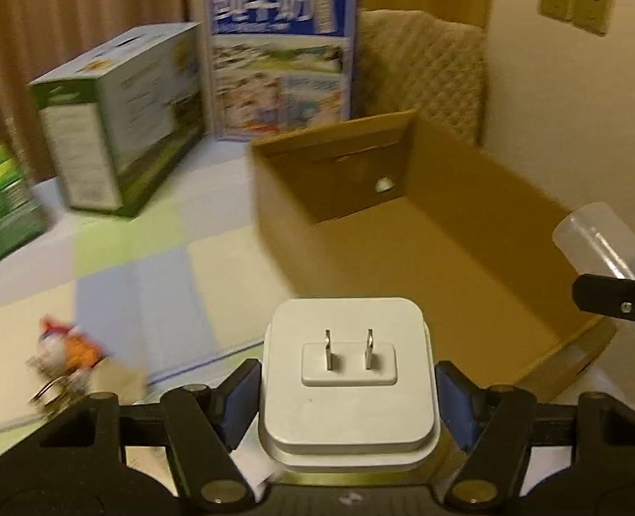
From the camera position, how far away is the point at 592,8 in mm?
596

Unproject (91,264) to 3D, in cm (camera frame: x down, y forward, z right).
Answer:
(0.7, 47.2, -27.6)

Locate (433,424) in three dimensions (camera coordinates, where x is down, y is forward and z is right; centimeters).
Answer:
(5.0, 11.8, 3.4)

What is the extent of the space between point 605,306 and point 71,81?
1.764 ft

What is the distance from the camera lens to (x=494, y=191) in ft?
1.359

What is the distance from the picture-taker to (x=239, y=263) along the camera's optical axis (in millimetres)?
477

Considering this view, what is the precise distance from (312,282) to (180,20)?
1.274m

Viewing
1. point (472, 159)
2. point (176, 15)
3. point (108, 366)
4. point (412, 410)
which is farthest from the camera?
point (176, 15)

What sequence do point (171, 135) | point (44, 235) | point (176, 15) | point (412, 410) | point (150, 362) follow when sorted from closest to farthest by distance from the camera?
point (412, 410) < point (150, 362) < point (44, 235) < point (171, 135) < point (176, 15)

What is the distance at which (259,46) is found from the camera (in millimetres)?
579

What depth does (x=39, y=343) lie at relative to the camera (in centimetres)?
33.8

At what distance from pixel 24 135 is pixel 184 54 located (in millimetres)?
1006

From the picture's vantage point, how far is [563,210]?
0.336 m

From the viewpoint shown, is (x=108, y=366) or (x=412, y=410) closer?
(x=412, y=410)

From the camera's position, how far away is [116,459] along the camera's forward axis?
0.218 ft

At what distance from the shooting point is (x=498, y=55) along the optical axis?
852 mm

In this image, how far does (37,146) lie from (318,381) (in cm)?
153.9

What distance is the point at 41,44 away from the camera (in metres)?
1.057

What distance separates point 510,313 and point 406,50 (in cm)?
55.7

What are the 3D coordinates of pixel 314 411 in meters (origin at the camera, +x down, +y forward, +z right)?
(0.046, 0.123, -0.001)

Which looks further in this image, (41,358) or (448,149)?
(448,149)

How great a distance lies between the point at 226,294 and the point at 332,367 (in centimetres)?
32.6

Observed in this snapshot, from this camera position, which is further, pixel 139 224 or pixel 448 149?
pixel 139 224
